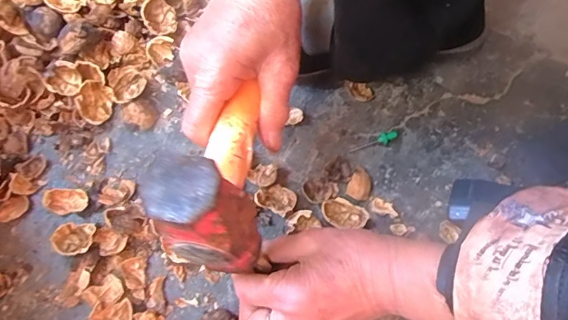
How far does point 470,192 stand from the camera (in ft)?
0.906

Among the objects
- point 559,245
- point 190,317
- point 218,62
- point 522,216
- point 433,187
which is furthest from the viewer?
point 433,187

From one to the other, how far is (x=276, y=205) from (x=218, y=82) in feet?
0.417

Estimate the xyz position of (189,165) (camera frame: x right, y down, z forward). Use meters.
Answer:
(-0.045, 0.003, 0.217)

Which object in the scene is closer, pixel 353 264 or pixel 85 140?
pixel 353 264

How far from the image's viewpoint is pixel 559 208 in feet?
0.711

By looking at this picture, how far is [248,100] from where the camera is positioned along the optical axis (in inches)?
10.85

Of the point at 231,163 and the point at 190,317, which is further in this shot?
the point at 190,317

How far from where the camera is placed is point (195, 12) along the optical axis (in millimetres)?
412

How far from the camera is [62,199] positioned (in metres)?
0.349

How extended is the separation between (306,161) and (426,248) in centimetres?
13.4

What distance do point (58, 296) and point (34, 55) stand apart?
196 mm

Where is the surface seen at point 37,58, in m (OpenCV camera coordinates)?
(-0.204, -0.084, 0.376)

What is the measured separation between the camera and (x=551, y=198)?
0.225 m

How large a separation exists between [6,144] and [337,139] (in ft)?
0.875

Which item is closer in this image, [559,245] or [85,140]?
[559,245]

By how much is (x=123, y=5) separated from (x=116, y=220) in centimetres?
18.6

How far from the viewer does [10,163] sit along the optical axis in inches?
13.87

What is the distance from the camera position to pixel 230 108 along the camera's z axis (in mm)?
270

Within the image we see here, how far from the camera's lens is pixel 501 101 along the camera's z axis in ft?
1.273

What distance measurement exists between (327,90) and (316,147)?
54 mm

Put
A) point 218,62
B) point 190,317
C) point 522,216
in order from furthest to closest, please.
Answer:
point 190,317 > point 218,62 > point 522,216

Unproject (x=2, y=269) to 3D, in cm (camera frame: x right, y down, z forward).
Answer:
(-20.7, 8.0, 33.2)
